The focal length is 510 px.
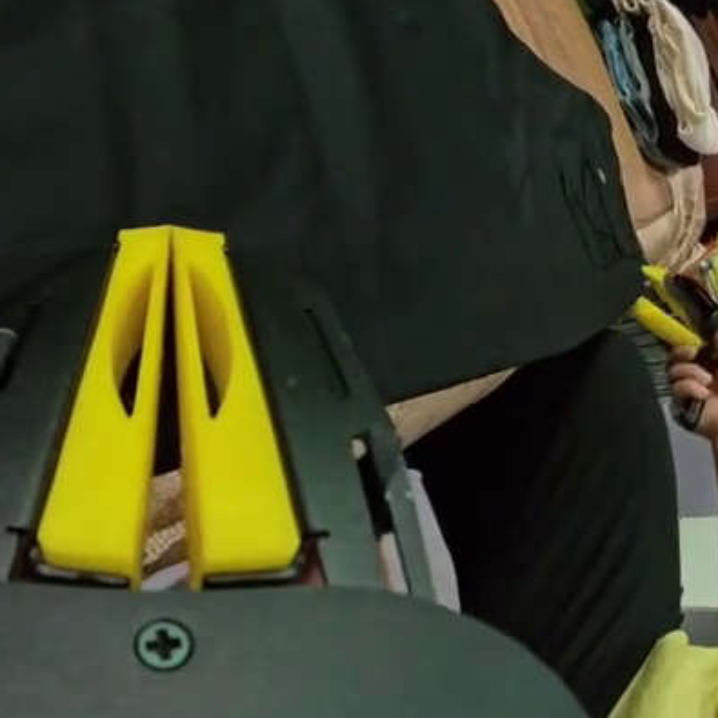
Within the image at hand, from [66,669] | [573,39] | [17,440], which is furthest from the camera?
[573,39]

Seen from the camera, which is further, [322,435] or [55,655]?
[322,435]

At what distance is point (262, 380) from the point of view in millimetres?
89

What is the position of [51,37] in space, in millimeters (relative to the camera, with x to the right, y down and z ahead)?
(-98, -109, 128)

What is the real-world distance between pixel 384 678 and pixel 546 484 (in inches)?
18.19

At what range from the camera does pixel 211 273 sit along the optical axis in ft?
0.341

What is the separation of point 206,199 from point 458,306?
0.158 meters

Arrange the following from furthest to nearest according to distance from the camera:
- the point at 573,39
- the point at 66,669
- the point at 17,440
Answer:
the point at 573,39 > the point at 17,440 > the point at 66,669

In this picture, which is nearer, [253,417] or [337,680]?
[337,680]

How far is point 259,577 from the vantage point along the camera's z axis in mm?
69

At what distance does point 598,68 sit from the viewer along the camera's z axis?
877 mm

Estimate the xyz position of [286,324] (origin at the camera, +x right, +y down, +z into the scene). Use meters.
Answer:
(-0.014, -0.006, 0.098)

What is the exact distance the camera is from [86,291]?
0.294 feet

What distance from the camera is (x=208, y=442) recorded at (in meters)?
0.078

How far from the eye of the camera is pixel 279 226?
0.637 feet

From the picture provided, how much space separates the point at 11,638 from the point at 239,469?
4.0 cm

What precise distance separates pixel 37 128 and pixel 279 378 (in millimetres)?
117

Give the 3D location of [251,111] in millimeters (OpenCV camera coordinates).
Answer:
(-39, -99, 189)

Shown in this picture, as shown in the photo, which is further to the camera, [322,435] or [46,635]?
[322,435]

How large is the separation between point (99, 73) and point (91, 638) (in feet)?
0.557

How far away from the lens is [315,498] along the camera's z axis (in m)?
0.076

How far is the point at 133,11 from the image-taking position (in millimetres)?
152

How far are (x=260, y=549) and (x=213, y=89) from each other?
0.173m
